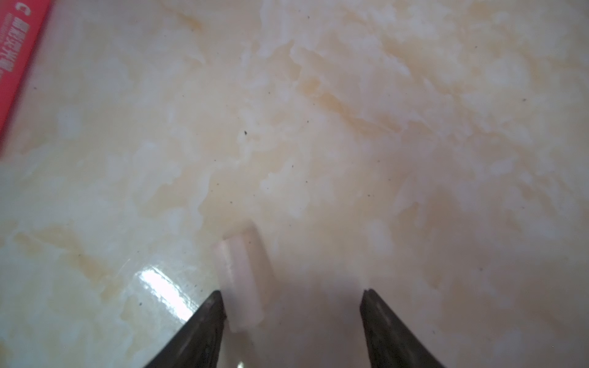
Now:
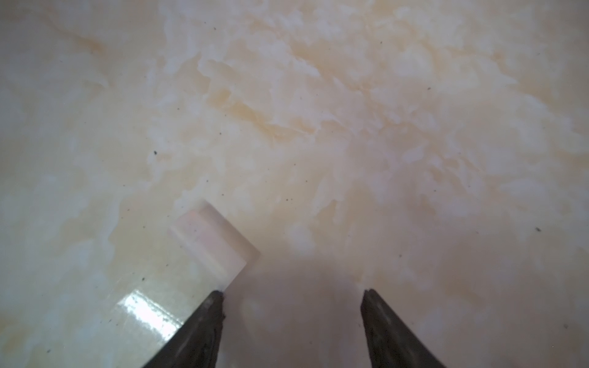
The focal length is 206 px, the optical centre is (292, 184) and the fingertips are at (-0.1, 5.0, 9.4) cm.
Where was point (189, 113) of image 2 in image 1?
[279, 97]
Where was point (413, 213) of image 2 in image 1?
[498, 227]
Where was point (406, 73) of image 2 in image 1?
[500, 81]
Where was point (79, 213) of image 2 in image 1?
[173, 181]
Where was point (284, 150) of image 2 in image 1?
[369, 146]
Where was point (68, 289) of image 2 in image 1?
[159, 249]
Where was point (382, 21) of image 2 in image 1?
[478, 24]
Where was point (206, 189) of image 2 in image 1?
[291, 174]
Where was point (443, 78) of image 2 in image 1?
[540, 91]
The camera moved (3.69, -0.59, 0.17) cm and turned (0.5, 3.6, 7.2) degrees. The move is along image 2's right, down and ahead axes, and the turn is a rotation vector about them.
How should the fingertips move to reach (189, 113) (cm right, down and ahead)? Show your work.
Match in image 1: (279, 97)
Lens distortion: small
With the camera's turn undone = (279, 97) rotated by (-0.5, -3.6, -7.2) degrees = (255, 102)
Shift in x = 255 - 189 = 66 px
Pixels from centre = 255 - 292 = -37 px
Depth = (focal length × move right - pixels from centre × move ahead) / shift = (206 × 3.69 - (-37) × 0.17) / 66 = (760.14 - (-6.29)) / 66 = 766.43 / 66 = 11.6 cm
Right of the camera ≈ -5.8 cm
Down from the camera ≈ -3.8 cm
From the fingertips = (right, down, depth) - fingertips = (-5.8, -3.8, 11.6) - (-0.1, 5.0, 9.4) = (-5.7, -8.8, 2.2) cm
Between the fingers? no
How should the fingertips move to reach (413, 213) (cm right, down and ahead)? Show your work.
Match in image 1: (498, 227)
Lens distortion: small
With the camera's turn undone = (498, 227) rotated by (-0.5, -3.6, -7.2) degrees = (477, 202)
Shift in x = 477 - 413 = 64 px
Pixels from centre = 477 - 292 = 185 px
Depth = (focal length × move right - pixels from centre × move ahead) / shift = (206 × 3.69 - 185 × 0.17) / 64 = (760.14 - 31.45) / 64 = 728.69 / 64 = 11.4 cm
Right of the camera = (x - centre x) × depth / focal length = (413 - 292) × 11.4 / 206 = 6.7 cm
Down from the camera = (y - centre y) × depth / focal length = (213 - 184) × 11.4 / 206 = 1.6 cm
From the fingertips = (right, down, depth) - fingertips = (6.7, 1.6, 11.4) - (-0.1, 5.0, 9.4) = (6.8, -3.4, 2.0) cm
Between the fingers? no
